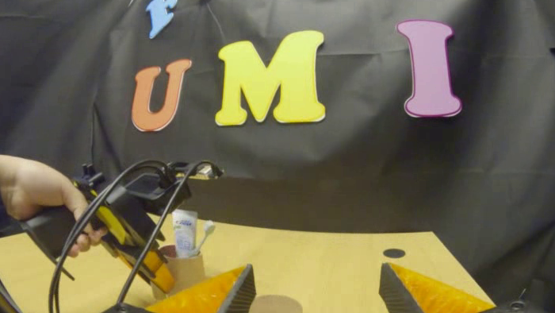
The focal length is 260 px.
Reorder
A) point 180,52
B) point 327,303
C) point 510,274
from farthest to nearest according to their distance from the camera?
point 180,52 > point 510,274 > point 327,303

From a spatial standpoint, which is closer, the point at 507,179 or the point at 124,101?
the point at 507,179

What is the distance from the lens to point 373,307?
319 mm

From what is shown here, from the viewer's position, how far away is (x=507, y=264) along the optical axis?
45.1 centimetres

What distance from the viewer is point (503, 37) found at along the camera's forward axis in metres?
0.433

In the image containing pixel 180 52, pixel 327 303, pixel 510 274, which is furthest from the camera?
pixel 180 52

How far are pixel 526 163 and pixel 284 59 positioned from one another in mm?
793

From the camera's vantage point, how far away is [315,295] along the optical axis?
14.90 inches

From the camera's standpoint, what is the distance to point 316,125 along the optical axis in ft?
2.241

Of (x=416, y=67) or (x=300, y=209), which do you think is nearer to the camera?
(x=416, y=67)

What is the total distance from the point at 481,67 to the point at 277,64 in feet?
1.969

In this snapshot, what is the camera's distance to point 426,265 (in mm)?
415

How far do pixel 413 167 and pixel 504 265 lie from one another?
48.1 cm

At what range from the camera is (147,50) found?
98.2 cm

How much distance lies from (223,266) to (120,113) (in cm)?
93.6

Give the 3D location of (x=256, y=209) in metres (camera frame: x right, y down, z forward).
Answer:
(-0.067, 0.182, 0.760)

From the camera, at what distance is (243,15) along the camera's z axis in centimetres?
79.1

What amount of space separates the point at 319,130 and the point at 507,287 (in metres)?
0.855

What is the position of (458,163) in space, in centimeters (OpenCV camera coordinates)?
(46.0, 2.1, 53.0)

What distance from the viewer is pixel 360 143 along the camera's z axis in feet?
2.073

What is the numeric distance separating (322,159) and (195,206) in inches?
18.37

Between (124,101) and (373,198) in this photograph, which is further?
(124,101)

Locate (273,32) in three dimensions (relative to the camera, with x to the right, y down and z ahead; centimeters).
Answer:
(-2.6, -46.0, 74.4)
